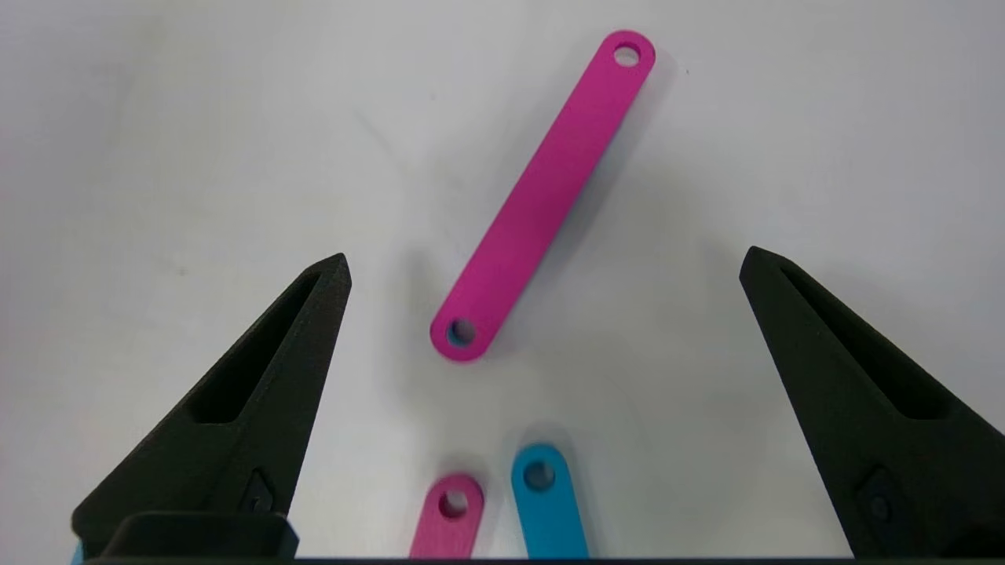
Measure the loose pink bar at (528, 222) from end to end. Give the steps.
True size ≈ 13.1 cm
Edges: (446, 358), (642, 35)
Size in the image = √((642 − 446)² + (358 − 35)²) = 378 px
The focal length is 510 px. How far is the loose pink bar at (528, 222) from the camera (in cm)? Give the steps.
Distance = focal length × true size / size in the image = 510 × 13.1 / 378 = 17.7 cm
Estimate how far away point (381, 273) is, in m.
0.180
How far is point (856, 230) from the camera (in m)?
0.178
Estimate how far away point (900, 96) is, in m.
0.188
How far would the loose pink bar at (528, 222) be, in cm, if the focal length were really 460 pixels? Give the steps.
Distance = focal length × true size / size in the image = 460 × 13.1 / 378 = 15.9 cm
